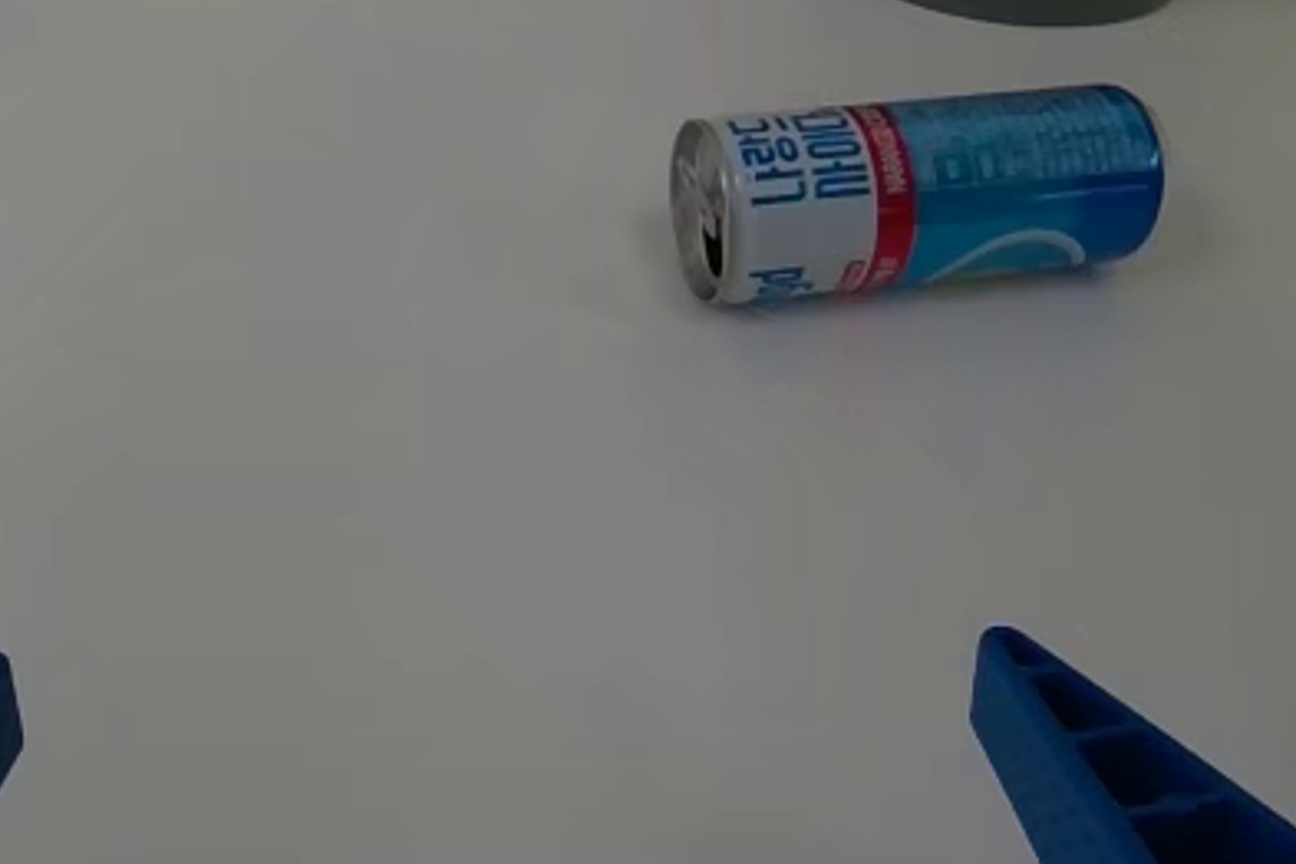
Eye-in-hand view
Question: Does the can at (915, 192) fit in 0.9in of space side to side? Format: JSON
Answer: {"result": false}

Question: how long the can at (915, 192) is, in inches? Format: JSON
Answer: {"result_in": 5.4}

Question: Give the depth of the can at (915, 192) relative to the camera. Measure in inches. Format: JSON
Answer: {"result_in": 13.7}

